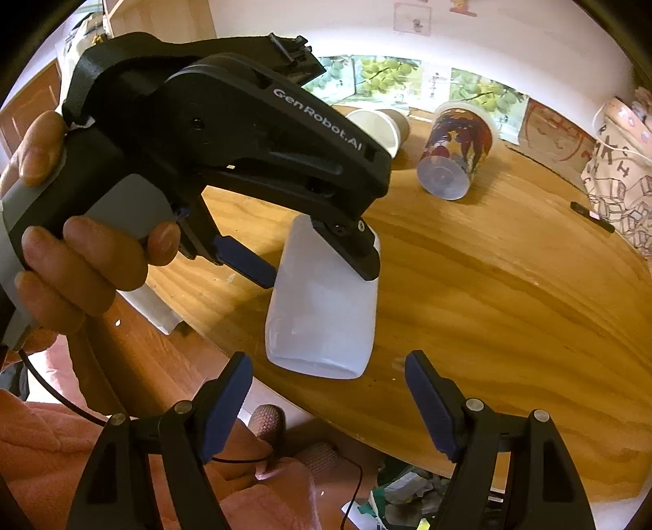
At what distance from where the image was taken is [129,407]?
844mm

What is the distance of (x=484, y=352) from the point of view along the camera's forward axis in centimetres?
15.2

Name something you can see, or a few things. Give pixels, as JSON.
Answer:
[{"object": "white translucent cup", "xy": [322, 302]}]

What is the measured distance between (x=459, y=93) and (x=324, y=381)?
0.525 metres

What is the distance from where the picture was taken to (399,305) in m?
0.179

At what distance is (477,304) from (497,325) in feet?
0.077

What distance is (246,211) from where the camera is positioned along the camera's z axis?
249 millimetres

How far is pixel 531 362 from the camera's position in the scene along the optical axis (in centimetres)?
14.1

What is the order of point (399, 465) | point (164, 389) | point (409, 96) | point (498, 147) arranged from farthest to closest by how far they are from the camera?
point (164, 389) > point (399, 465) > point (409, 96) > point (498, 147)

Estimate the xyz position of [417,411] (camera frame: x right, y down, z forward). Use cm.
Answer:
(5.6, 7.8, 13.9)

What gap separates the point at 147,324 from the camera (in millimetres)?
1041

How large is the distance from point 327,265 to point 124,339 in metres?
1.440

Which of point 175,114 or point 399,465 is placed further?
point 399,465

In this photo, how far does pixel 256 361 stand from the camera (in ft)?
0.549

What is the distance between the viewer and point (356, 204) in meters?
0.080

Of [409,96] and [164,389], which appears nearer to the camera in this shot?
[409,96]

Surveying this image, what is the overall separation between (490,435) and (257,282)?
6.16 inches

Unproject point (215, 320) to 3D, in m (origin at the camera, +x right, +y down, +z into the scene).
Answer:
(-0.091, 0.026, 0.187)
